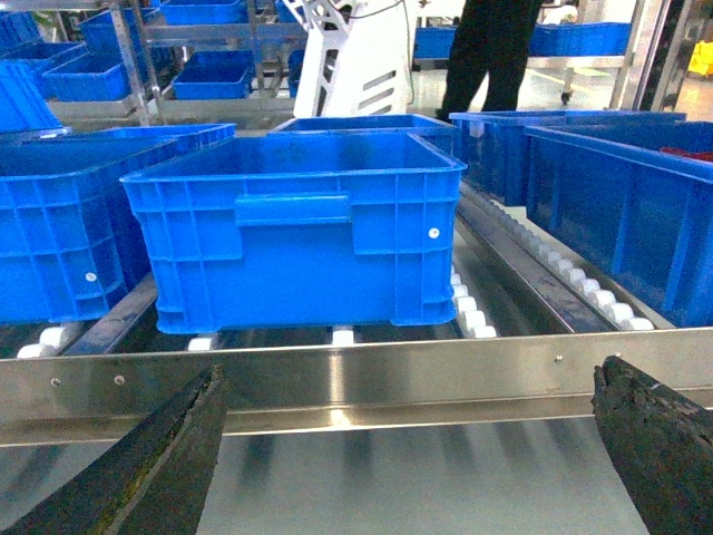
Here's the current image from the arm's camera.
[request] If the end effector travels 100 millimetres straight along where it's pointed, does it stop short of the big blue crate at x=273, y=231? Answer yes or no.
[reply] Yes
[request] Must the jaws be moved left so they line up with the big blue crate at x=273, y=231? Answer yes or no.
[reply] Yes
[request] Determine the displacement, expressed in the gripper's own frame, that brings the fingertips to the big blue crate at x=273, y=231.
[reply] 101 millimetres to the left / 106 millimetres down / 310 millimetres forward
